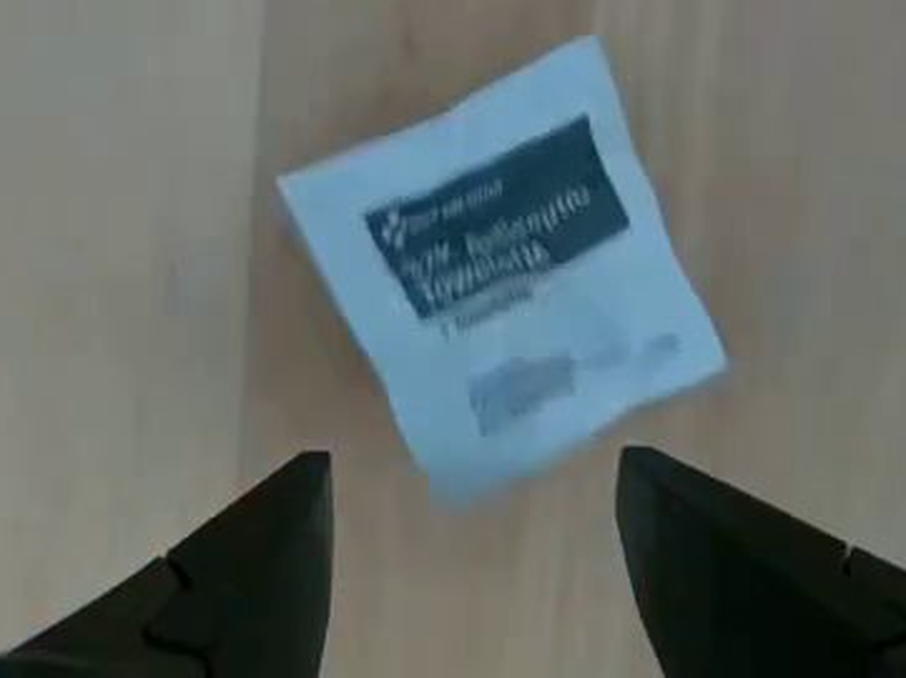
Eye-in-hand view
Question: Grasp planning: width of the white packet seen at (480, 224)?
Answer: 4.7 centimeters.

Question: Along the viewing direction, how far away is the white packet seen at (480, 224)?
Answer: 11.5 centimeters.

